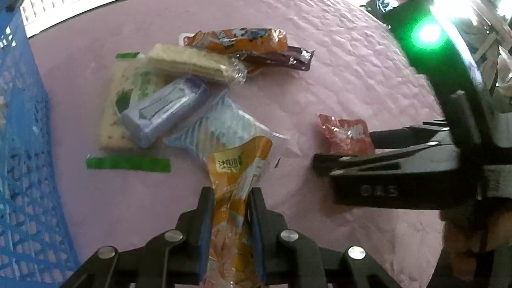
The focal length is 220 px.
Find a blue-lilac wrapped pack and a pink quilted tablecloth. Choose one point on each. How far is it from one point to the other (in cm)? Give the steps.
Blue-lilac wrapped pack: at (165, 113), depth ≈ 14.7 cm
Pink quilted tablecloth: at (335, 66), depth ≈ 26.1 cm
Difference in the image plane ≈ 19.9 cm
Depth difference = 26.1 − 14.7 = 11.4 cm
Distance = √(difference in the image plane² + depth difference²) = √(19.9² + 11.4²) = 22.9 cm
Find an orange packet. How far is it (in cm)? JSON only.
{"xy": [238, 40], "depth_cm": 19.8}
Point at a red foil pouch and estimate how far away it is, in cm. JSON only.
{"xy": [345, 133], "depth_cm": 19.1}
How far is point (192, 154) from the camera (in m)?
0.160
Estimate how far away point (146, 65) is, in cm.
19.3
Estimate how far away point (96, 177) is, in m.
0.140
